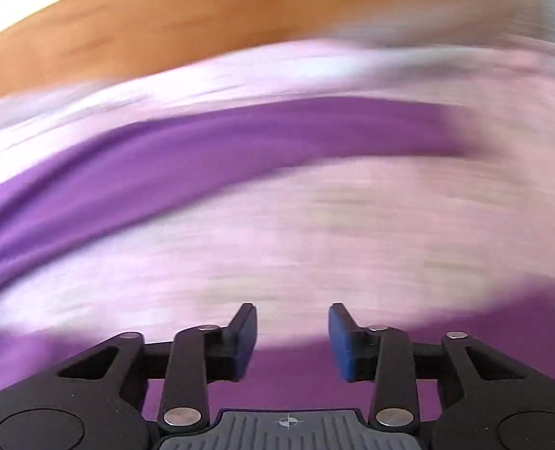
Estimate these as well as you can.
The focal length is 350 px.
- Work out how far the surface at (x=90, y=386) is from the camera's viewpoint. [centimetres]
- About 6.2 centimetres.
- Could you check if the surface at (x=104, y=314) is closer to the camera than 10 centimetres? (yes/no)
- No.
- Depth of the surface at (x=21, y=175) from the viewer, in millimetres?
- About 379 millimetres.
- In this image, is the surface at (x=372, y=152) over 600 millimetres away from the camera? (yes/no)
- No.
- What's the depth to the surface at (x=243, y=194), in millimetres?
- About 305 millimetres.
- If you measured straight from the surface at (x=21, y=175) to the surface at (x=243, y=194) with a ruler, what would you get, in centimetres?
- About 31.5 centimetres.
